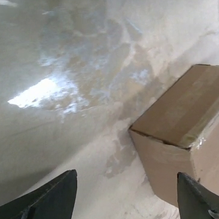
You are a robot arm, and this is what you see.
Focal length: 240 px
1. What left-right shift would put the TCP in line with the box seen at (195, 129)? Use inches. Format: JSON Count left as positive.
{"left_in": -2.0}
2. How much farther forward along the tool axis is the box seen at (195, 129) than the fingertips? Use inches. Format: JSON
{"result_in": 1.7}
